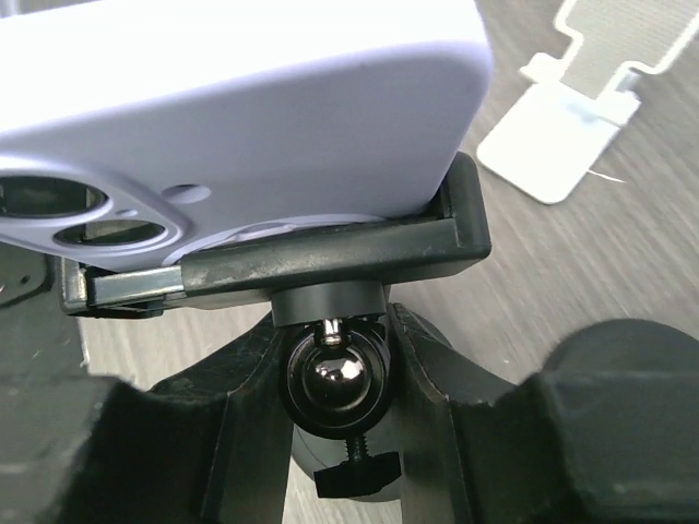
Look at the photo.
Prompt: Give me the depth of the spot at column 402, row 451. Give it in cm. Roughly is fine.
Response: 10

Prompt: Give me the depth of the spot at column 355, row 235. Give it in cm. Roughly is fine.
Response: 9

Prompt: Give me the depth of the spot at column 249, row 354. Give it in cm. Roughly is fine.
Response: 9

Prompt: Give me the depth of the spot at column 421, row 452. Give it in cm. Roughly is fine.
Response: 8

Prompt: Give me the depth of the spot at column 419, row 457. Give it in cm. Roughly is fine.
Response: 8

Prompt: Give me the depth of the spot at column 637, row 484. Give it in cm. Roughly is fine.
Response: 3

